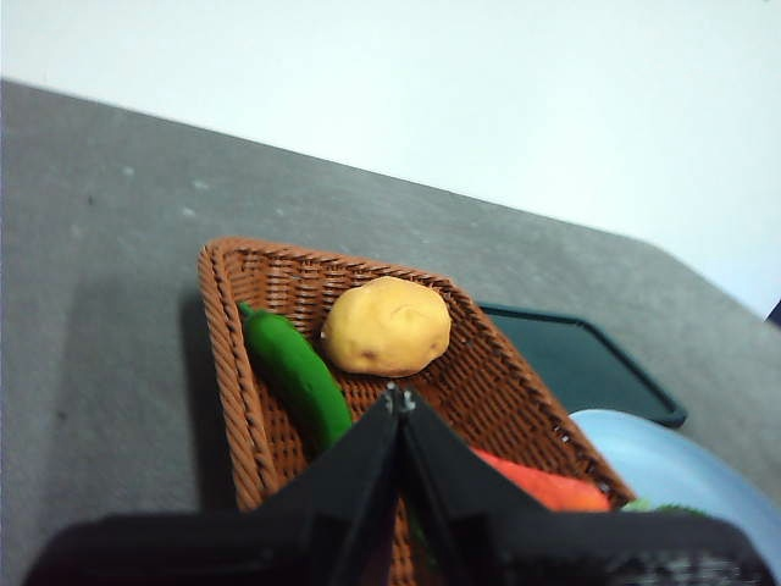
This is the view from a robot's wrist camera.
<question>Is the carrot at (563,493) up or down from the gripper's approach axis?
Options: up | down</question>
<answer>down</answer>
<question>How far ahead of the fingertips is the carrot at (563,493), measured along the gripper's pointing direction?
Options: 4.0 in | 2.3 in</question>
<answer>4.0 in</answer>
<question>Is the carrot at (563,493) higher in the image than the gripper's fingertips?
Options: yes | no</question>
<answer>no</answer>
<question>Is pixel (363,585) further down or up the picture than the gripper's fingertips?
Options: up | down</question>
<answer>down</answer>
